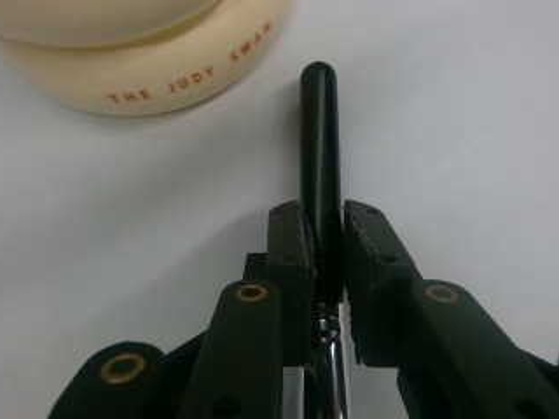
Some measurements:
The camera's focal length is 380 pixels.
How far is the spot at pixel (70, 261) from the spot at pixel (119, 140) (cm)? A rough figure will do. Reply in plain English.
The real-world distance between the spot at pixel (70, 261) and the spot at pixel (119, 140) is approximately 4 cm.
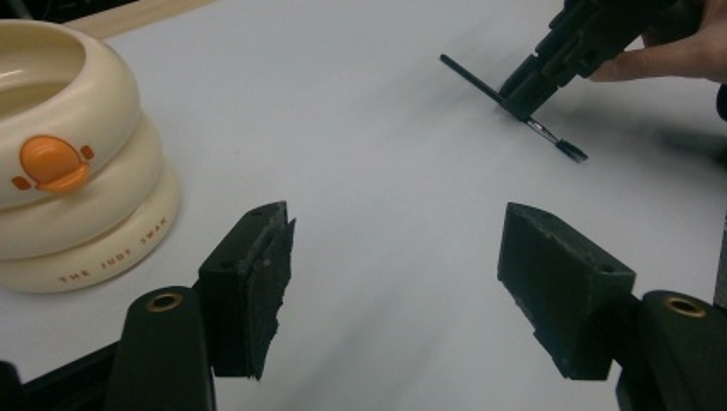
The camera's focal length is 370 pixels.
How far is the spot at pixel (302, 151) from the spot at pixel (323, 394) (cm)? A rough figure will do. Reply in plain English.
The real-world distance between the spot at pixel (302, 151) and the spot at pixel (323, 394) is approximately 16 cm.
